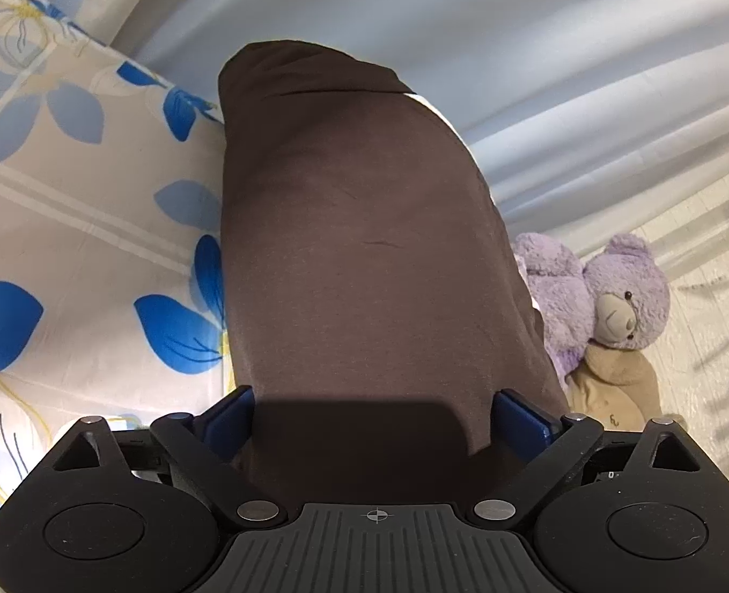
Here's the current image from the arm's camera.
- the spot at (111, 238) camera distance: 17.7 centimetres
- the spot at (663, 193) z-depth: 60.5 centimetres
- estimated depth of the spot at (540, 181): 62.7 centimetres
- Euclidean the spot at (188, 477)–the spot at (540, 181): 69.6 centimetres
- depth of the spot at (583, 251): 69.3 centimetres
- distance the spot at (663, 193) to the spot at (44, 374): 90.1 centimetres
